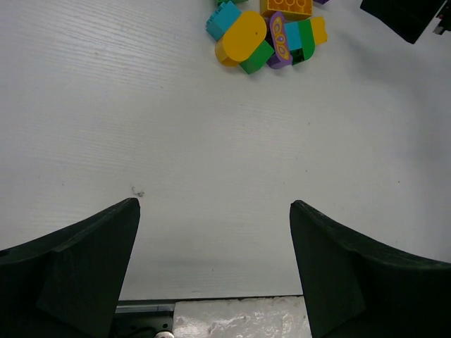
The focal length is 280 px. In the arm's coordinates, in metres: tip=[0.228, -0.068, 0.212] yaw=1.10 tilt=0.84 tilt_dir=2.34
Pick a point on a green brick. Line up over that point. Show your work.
Green brick: pixel (263, 52)
Going straight down, the gripper lands at: (163, 171)
Error right in the image ~ 0.113 m
Error up in the image ~ 0.142 m
Image right, in the arm's axes = (cos(yaw), sin(yaw)) = (cos(1.10), sin(1.10)) = (0.454, 0.891)
Image up, in the arm's axes = (-sin(yaw), cos(yaw)) = (-0.891, 0.454)
Move = error right * image right + error up * image up = 0.113 * (0.454, 0.891) + 0.142 * (-0.891, 0.454) = (-0.075, 0.165) m
New position = tip + move = (0.228, -0.068) + (-0.075, 0.165) = (0.153, 0.097) m
Length of the move = sqrt((-0.075)**2 + 0.165**2) = 0.181 m
Already lined up (within 0.02 m)? 0.181 >= 0.02, so no
